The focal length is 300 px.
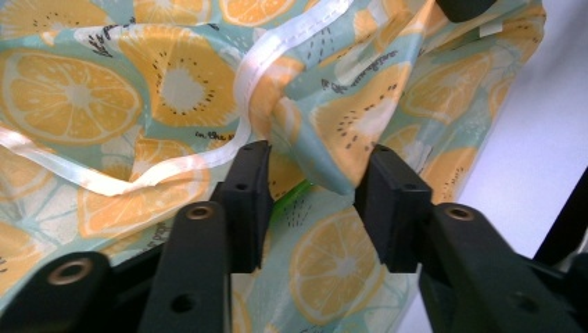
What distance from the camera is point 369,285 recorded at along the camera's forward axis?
136 mm

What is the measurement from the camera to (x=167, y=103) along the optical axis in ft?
0.458

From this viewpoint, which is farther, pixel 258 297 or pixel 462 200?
pixel 462 200

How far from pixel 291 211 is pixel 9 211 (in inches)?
4.94

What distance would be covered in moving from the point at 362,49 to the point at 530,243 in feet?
0.415

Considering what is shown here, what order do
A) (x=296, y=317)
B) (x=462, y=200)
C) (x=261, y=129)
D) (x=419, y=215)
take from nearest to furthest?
(x=419, y=215)
(x=261, y=129)
(x=296, y=317)
(x=462, y=200)

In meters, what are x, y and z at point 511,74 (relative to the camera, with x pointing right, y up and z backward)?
(0.124, 0.052, -0.170)

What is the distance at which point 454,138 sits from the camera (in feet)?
0.521

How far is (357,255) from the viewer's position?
0.135 metres

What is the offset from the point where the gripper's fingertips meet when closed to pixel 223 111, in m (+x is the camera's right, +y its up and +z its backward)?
(-0.040, 0.026, -0.019)

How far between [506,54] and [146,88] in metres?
0.188

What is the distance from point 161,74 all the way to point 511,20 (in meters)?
0.168

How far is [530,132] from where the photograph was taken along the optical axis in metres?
0.166

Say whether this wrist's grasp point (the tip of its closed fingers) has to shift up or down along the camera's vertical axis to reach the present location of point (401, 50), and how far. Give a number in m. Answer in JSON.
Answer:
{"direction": "up", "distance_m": 0.039}

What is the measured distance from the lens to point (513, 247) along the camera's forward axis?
14.4 cm

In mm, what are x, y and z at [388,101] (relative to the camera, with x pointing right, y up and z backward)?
(30, 20, -94)

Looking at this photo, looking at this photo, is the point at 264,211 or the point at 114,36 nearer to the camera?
the point at 264,211

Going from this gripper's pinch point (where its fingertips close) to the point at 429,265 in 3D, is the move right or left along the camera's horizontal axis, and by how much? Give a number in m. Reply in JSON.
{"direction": "right", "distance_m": 0.023}

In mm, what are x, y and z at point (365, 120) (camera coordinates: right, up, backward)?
(22, 14, -93)

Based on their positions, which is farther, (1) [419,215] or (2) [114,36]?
(2) [114,36]

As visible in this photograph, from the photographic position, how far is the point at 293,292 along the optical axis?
0.128m

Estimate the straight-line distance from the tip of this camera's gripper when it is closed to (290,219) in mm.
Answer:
34

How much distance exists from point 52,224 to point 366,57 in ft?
0.488

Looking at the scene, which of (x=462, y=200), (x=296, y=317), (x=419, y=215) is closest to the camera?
(x=419, y=215)

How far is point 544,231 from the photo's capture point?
145mm

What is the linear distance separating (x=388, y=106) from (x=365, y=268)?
0.078 m

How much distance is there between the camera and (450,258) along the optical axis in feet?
0.204
